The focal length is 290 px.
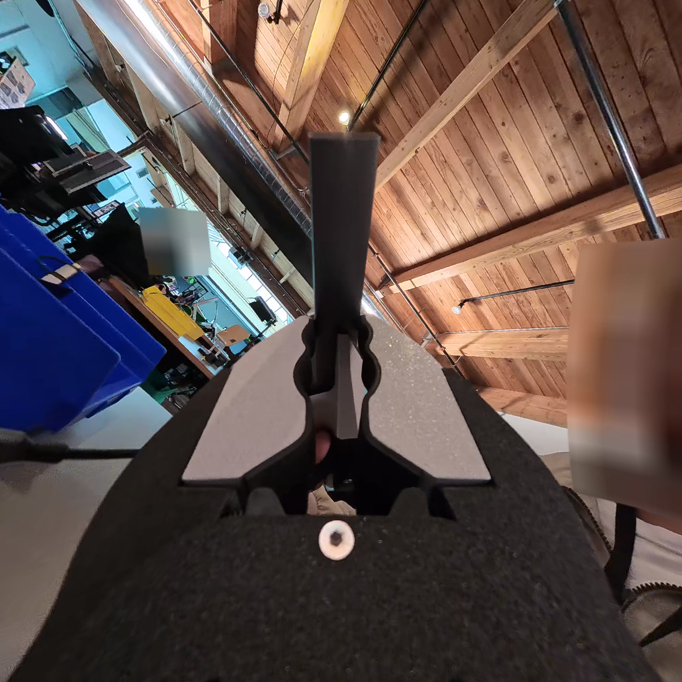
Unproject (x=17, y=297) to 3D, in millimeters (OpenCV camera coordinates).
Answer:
(-250, -33, 221)

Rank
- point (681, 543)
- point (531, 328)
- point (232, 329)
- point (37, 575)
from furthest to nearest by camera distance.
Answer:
1. point (531, 328)
2. point (232, 329)
3. point (681, 543)
4. point (37, 575)

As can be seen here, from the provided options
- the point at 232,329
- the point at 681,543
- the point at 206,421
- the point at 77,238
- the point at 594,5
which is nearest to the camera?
the point at 206,421

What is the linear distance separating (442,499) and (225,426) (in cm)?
5.4

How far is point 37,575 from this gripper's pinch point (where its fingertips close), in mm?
235

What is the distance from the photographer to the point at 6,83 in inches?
102.53

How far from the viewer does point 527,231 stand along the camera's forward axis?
2457mm

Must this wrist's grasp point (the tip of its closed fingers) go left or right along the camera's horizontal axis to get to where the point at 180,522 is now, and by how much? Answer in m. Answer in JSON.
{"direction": "left", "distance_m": 0.029}

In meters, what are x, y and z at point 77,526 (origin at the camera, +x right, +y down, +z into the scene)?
(-0.199, 0.140, 0.216)

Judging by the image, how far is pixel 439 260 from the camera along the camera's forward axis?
140.69 inches

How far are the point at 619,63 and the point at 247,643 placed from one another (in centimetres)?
276.1

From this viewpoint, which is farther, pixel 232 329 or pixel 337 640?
pixel 232 329

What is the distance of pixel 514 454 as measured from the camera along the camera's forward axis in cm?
6.7

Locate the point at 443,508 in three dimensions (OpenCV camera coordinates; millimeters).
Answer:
(22, 35, 60)

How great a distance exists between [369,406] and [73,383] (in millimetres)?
279

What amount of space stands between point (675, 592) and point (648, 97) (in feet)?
8.53

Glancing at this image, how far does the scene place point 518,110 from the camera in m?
2.10

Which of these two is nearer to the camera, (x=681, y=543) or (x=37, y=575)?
(x=37, y=575)

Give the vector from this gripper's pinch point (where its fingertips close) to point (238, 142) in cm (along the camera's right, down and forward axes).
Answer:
(-129.8, -249.2, 347.2)

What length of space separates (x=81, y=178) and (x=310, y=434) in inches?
78.42

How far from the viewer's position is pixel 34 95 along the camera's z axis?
16.337 ft

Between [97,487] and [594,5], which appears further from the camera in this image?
[594,5]

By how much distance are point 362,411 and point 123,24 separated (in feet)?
18.77

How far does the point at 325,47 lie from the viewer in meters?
2.68

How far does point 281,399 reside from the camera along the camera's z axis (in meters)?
0.08

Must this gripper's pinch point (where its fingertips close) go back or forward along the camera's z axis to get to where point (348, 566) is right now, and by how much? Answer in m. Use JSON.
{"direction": "back", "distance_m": 0.097}

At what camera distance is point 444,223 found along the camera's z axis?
321.1cm
